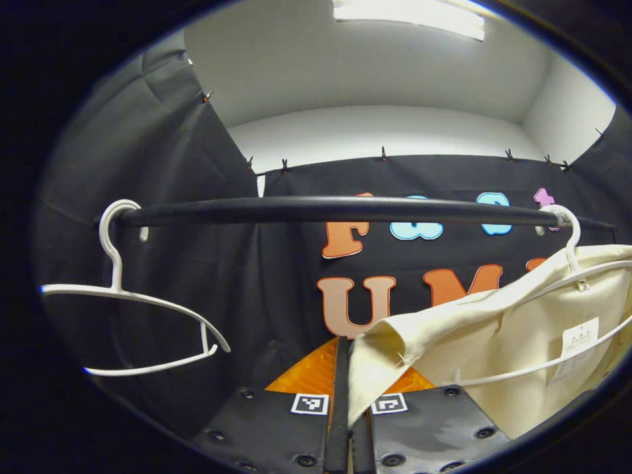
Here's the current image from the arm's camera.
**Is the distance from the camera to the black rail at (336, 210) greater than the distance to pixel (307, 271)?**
nope

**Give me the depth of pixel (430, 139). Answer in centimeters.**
Pixel (430, 139) sits 126.7 cm from the camera.

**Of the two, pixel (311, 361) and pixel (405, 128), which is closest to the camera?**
Weighing pixel (311, 361) against pixel (405, 128) for camera distance, the nearer is pixel (311, 361).

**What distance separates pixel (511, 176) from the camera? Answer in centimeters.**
The camera is separated from pixel (511, 176) by 67.1 cm.

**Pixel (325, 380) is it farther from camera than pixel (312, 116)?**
nope

